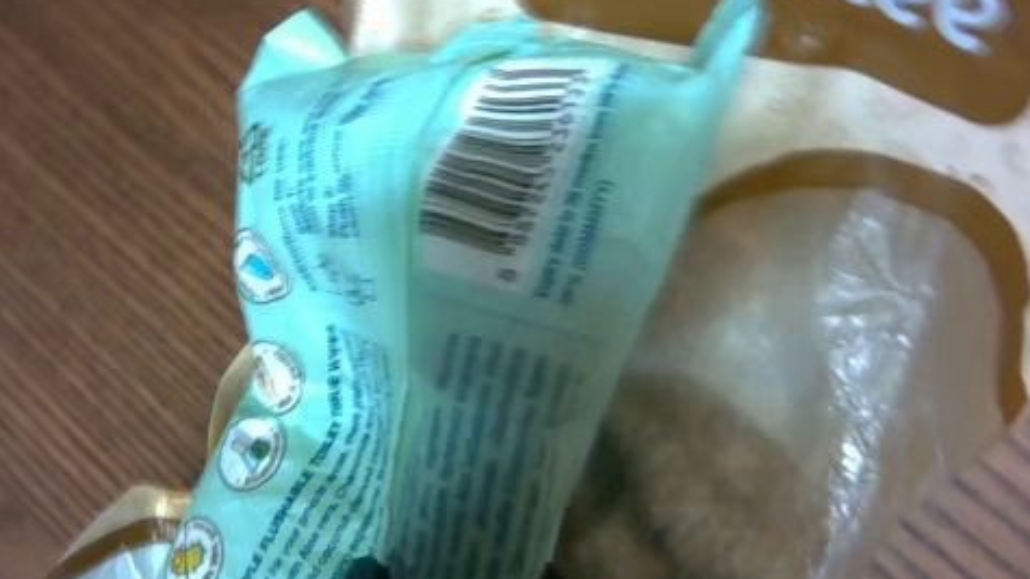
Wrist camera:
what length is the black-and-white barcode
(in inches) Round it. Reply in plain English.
The longest side of the black-and-white barcode is approximately 1 in.
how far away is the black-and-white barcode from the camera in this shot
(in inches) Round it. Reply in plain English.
The camera is separated from the black-and-white barcode by 3 in.
